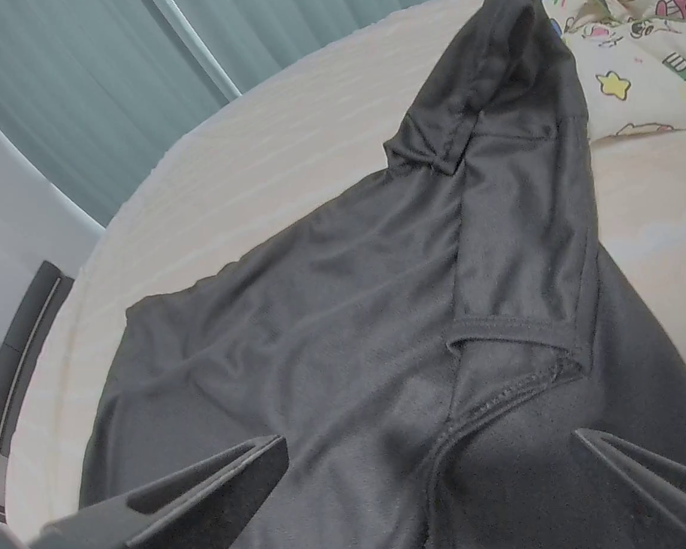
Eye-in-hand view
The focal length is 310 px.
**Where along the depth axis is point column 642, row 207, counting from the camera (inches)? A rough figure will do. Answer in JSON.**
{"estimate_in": 5}

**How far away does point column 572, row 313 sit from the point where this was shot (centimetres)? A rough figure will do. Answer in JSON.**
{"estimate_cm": 11}

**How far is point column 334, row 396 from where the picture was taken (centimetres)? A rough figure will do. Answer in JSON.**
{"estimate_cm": 15}

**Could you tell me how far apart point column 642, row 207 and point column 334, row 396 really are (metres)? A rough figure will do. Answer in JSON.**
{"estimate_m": 0.20}

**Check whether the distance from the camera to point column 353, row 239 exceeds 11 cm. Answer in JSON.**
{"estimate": true}

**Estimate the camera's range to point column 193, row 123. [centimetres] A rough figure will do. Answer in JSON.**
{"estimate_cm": 156}

